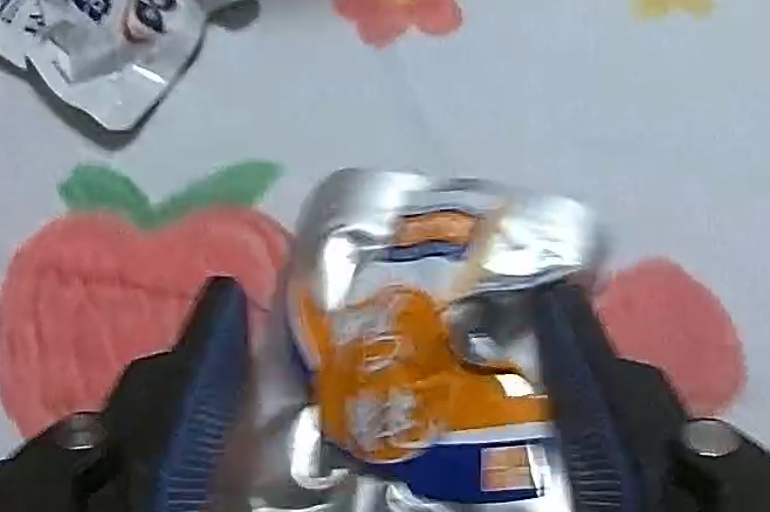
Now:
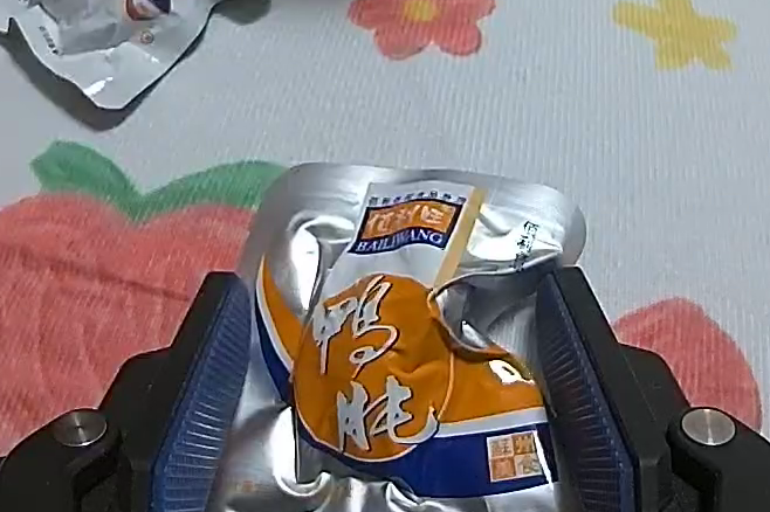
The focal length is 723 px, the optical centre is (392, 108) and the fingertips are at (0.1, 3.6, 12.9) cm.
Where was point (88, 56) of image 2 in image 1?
[96, 82]
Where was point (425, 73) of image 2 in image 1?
[406, 56]
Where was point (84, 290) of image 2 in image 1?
[109, 299]
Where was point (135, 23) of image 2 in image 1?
[134, 46]
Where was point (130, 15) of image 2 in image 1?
[128, 40]
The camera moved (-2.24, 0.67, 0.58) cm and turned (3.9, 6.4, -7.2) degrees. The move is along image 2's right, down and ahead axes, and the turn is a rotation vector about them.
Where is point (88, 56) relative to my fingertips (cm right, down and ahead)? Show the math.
Same point in image 1: (96, 82)
Lens distortion: large, but it has little effect on this depth
Corrected for the turn = (96, 82) rotated by (-3.9, -6.4, 7.2) degrees = (1, 87)
Parallax in x = 1 − 88 = -87 px
Pixels from centre = 1 − 392 = -391 px
Depth = (focal length × move right − pixels from centre × move ahead) ÷ parallax = (723 × (-2.24) − (-391) × 0.58) ÷ (-87) = (-1619.52 − (-226.78)) ÷ (-87) = -1392.74 ÷ (-87) = 16.0 cm
Right of the camera ≈ -7.2 cm
Down from the camera ≈ -1.2 cm
Offset = (right, down, depth) − fingertips = (-7.2, -1.2, 16.0) − (0.1, 3.6, 12.9) = (-7.3, -4.8, 3.1) cm
Is that point where the fingertips would close? no
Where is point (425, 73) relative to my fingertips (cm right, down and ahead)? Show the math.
Same point in image 1: (406, 56)
Lens distortion: small
Corrected for the turn = (406, 56) rotated by (-3.9, -6.4, 7.2) degrees = (329, 102)
Parallax in x = 329 − 425 = -96 px
Pixels from centre = 329 − 392 = -63 px
Depth = (focal length × move right − pixels from centre × move ahead) ÷ parallax = (723 × (-2.24) − (-63) × 0.58) ÷ (-96) = (-1619.52 − (-36.54)) ÷ (-96) = -1582.98 ÷ (-96) = 16.5 cm
Right of the camera = (x − centre x) × depth ÷ focal length = (425 − 392) × 16.5 ÷ 723 = 0.8 cm
Down from the camera = (y − centre y) × depth ÷ focal length = (73 − 108) × 16.5 ÷ 723 = -0.8 cm
Offset = (right, down, depth) − fingertips = (0.8, -0.8, 16.5) − (0.1, 3.6, 12.9) = (0.7, -4.4, 3.6) cm
Is that point where the fingertips would close? no
